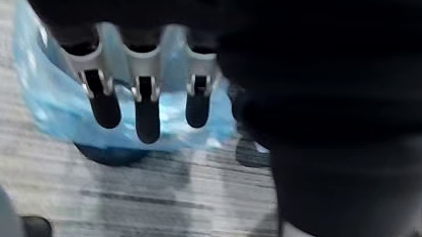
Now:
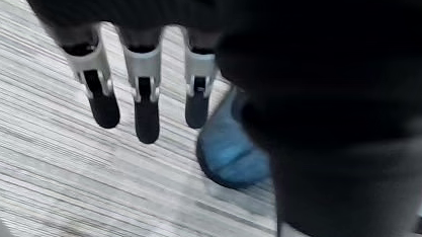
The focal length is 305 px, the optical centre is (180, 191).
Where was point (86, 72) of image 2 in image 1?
on the gripper
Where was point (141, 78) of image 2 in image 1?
on the gripper
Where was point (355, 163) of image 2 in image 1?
on the gripper
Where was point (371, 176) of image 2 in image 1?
on the gripper
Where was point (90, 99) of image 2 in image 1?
on the gripper
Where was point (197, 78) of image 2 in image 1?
on the gripper
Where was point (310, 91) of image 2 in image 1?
on the gripper
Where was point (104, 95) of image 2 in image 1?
on the gripper
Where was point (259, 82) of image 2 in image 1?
on the gripper
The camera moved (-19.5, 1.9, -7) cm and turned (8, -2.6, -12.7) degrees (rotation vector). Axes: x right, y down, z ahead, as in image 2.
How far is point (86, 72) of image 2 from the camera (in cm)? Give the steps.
Same point in image 1: it moves with the camera, so can't triangulate
Depth ≈ 13.8 cm
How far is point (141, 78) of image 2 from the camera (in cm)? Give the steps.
Same point in image 1: it moves with the camera, so can't triangulate
Depth ≈ 14.5 cm
